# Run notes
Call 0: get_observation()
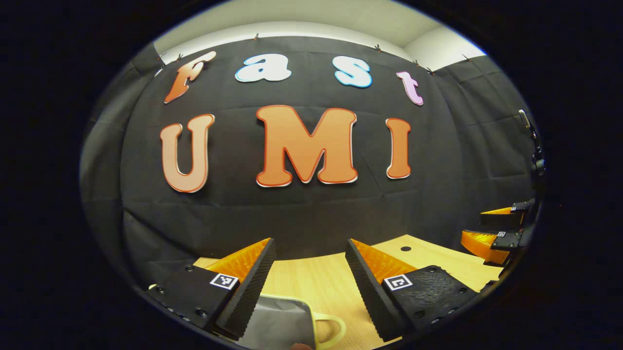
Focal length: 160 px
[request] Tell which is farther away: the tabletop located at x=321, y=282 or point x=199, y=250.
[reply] Point x=199, y=250.
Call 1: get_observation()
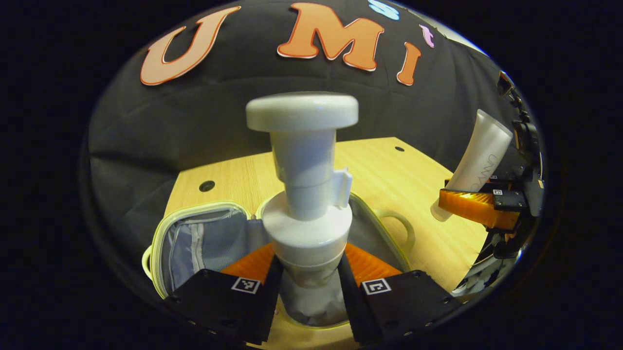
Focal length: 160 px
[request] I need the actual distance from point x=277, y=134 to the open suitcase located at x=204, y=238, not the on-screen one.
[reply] 29.7 centimeters.
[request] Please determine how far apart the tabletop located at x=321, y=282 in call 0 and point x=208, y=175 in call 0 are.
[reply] 59.3 centimeters.
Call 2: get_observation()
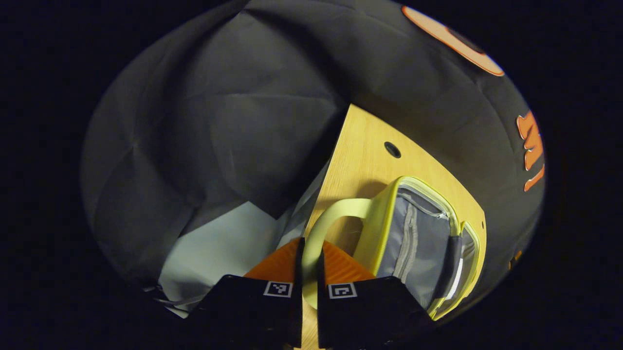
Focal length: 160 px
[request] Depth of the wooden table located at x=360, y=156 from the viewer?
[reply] 30.8 centimeters.
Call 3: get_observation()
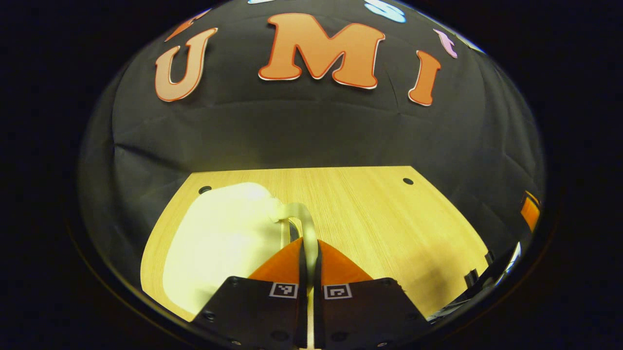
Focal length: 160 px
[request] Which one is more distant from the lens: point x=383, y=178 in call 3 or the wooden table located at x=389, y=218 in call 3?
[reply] Point x=383, y=178 in call 3.
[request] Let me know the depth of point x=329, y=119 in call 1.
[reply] 4.6 centimeters.
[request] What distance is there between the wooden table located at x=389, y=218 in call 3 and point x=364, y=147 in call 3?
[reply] 31.4 centimeters.
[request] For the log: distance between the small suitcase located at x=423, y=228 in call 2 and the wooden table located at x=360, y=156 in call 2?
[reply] 20.9 centimeters.
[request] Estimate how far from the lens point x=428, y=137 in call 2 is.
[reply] 35.6 centimeters.
